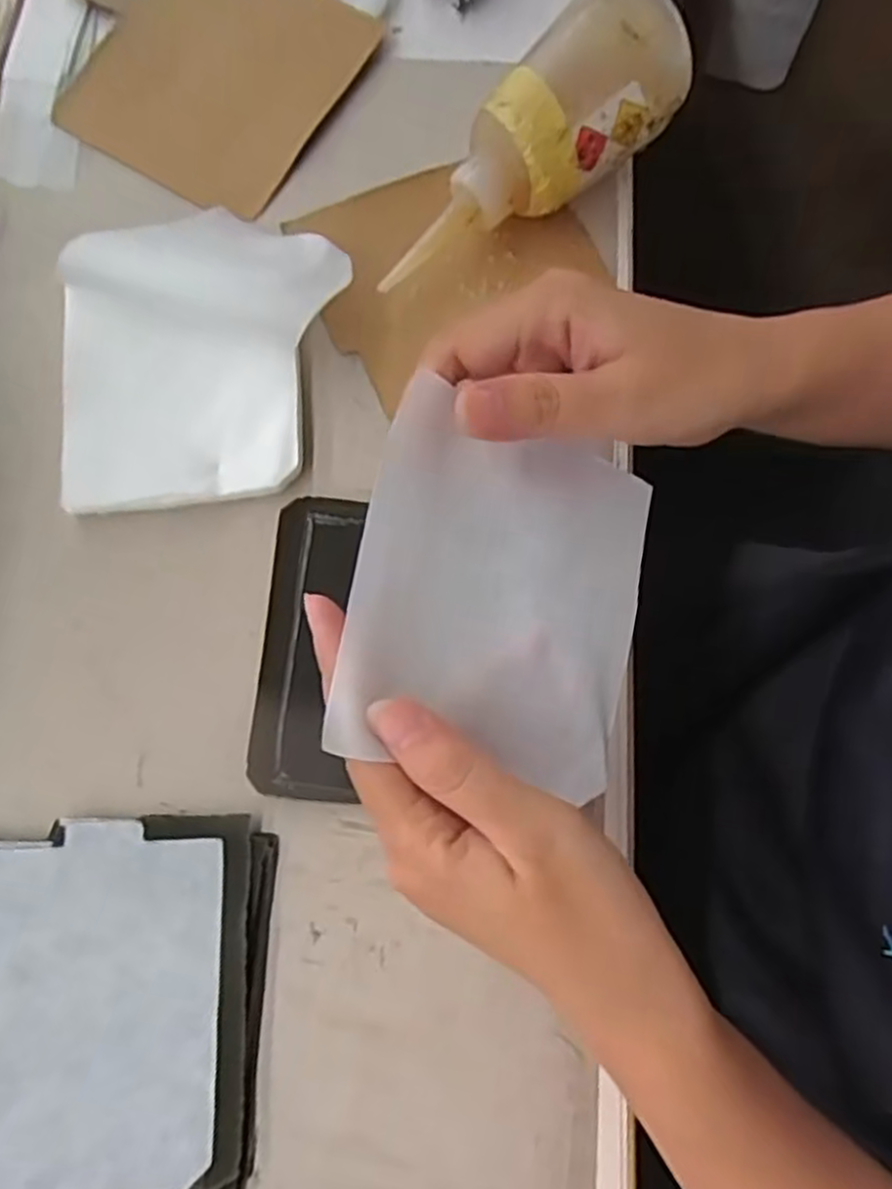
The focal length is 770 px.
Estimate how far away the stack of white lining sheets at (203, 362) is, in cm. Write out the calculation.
Edge pixels: (207, 210), (207, 503)
True size ≈ 13.4 cm
Size in pixels = 503 − 210 = 293 px
Distance from the camera = focal length × true size / size in pixels = 770 × 13.4 / 293 = 35.2 cm
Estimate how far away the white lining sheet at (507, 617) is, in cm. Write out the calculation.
Edge pixels: (430, 371), (353, 761)
True size ≈ 13.5 cm
Size in pixels = √((430 − 353)² + (761 − 371)²) = 398 px
Distance from the camera = focal length × true size / size in pixels = 770 × 13.5 / 398 = 26.1 cm
